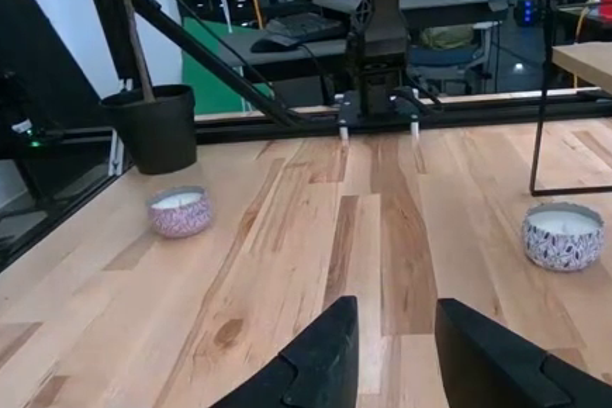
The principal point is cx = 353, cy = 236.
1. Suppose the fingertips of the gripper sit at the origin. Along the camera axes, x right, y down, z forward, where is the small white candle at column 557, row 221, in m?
(0.149, -0.030, 0.263)
